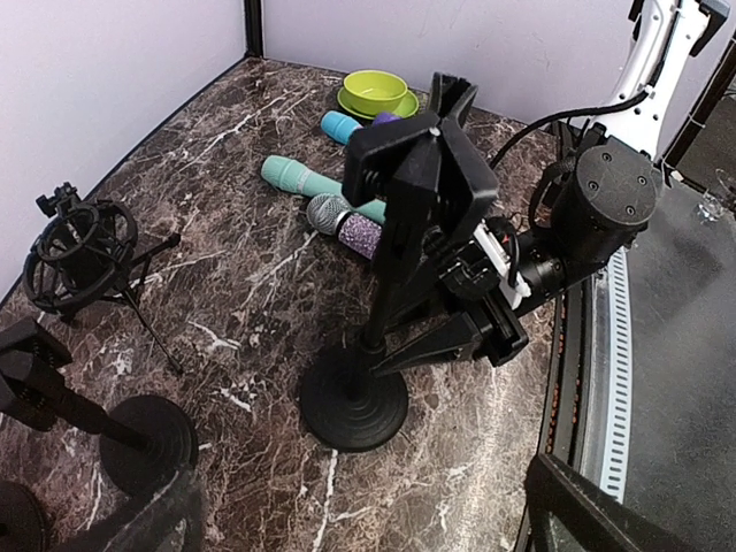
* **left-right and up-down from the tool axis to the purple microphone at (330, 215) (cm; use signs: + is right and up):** (-4, -4)
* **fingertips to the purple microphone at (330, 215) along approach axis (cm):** 40
